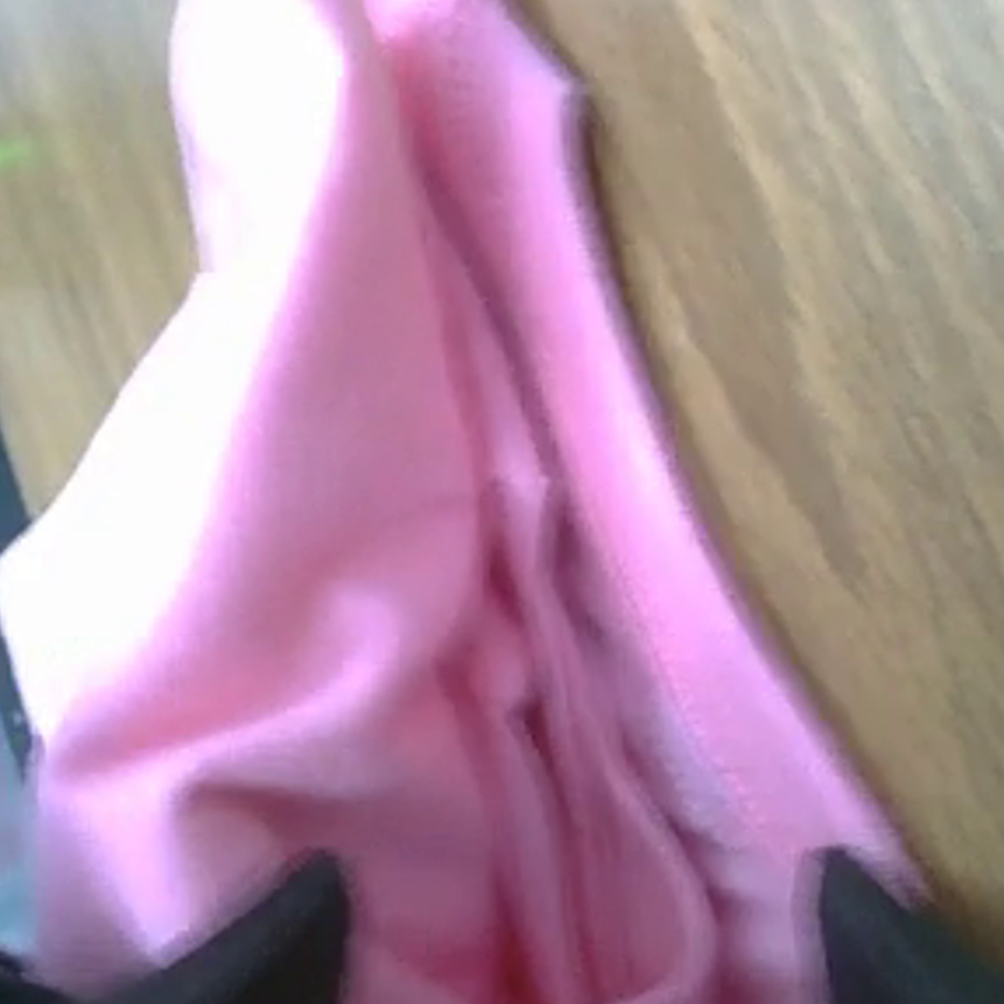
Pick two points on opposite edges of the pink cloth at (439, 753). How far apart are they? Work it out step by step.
True size ≈ 8.1 cm
Edge pixels: (43, 908), (750, 632)
Apparent size = √((750 - 43)² + (908 - 632)²) = 759 px
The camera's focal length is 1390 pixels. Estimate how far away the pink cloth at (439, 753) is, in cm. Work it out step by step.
Depth = focal length × true size / apparent size = 1390 × 8.1 / 759 = 14.8 cm
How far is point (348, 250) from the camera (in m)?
0.15
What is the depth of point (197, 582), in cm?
14.5
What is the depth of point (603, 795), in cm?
15.6
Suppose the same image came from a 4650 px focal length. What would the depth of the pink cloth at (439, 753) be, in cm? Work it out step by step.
Depth = focal length × true size / apparent size = 4650 × 8.1 / 759 = 49.6 cm
